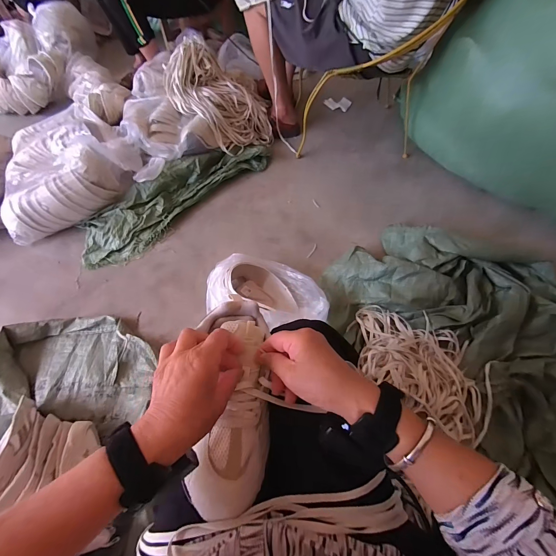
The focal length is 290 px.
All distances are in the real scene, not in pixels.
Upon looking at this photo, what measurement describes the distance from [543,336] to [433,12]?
962 millimetres

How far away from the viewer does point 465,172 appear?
3.635ft

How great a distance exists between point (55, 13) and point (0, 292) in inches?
59.96

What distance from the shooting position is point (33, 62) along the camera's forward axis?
4.464 ft

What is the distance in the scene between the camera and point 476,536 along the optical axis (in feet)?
0.75

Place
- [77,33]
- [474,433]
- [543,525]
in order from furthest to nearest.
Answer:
[77,33] → [474,433] → [543,525]

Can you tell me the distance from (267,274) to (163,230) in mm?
424

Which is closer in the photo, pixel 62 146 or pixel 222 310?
pixel 222 310

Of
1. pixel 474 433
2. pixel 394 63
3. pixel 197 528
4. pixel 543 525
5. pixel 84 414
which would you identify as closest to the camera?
pixel 543 525

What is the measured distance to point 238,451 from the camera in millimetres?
328

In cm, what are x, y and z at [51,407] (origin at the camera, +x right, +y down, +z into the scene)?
(-58.0, 33.2, 74.7)

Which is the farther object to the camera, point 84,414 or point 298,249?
point 298,249

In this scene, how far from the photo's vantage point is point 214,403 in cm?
28.6

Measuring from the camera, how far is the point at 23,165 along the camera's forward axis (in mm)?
1037

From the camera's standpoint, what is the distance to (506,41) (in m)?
0.79

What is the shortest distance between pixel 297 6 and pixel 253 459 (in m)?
1.18

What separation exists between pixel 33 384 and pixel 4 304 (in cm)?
32.4

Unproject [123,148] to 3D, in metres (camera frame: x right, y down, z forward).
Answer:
(-0.561, -0.471, 1.063)

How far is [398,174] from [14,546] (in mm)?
1366

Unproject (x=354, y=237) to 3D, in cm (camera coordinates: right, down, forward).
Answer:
(26.6, -14.0, 101.9)

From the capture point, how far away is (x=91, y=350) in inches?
32.48

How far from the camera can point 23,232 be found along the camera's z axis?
0.99 metres

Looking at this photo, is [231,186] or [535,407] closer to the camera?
[535,407]
